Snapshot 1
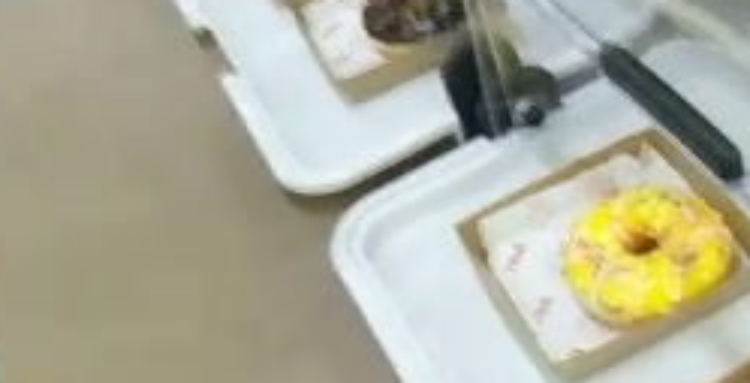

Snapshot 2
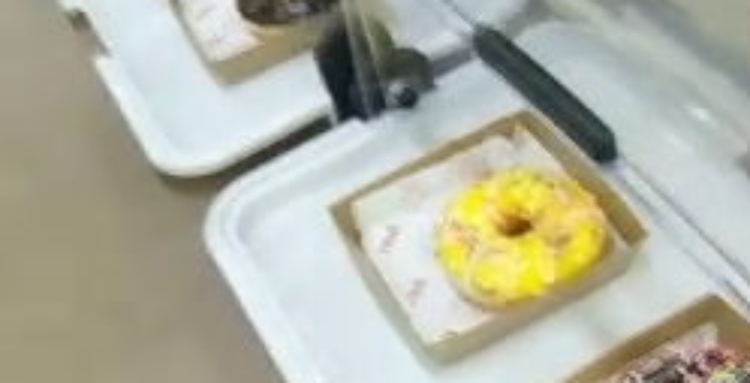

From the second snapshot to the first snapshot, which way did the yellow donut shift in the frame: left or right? right
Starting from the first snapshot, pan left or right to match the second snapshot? right
